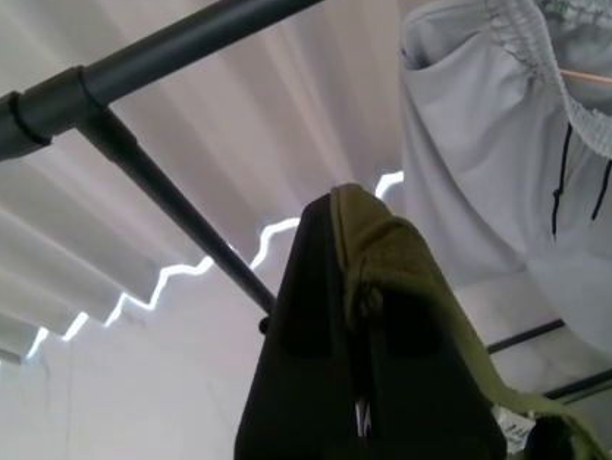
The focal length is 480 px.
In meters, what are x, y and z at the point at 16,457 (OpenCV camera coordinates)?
(-0.887, 0.698, 1.441)

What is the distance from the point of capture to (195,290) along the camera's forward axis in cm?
155.8

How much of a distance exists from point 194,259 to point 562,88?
132.6cm

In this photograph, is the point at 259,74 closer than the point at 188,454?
Yes

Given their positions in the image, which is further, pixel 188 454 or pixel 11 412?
pixel 11 412

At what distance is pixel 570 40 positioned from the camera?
399 mm

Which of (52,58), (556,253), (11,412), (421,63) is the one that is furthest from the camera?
(11,412)

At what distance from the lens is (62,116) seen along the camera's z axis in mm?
269

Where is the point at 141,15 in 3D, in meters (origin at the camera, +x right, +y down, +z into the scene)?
(-0.320, -0.417, 0.908)

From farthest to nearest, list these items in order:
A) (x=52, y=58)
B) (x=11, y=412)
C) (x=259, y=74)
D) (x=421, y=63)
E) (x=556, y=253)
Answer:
1. (x=11, y=412)
2. (x=259, y=74)
3. (x=52, y=58)
4. (x=556, y=253)
5. (x=421, y=63)

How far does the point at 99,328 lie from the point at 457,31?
1.509 m

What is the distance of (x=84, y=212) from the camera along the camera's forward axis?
4.236 ft

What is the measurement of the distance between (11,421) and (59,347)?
0.259 meters

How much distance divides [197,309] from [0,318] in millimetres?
620

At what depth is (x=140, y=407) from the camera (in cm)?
141.2

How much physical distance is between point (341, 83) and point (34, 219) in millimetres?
858

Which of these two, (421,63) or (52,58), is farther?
(52,58)

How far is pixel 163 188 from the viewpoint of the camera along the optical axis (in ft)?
1.206

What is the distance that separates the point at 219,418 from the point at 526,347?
832 mm

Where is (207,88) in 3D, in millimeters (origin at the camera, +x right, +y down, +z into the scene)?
(-228, -327, 1093)

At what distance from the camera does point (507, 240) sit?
662 millimetres

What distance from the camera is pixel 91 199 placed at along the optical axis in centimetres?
126.3

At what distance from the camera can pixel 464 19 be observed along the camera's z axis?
1.443ft
